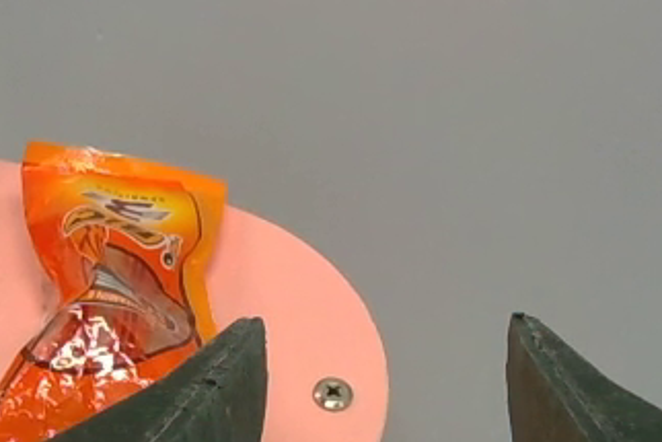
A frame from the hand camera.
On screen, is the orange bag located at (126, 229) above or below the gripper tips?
Above.

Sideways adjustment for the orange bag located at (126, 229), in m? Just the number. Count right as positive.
-0.082

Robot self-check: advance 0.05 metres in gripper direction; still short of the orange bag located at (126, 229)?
Yep.

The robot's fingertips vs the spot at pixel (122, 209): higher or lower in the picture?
Lower.

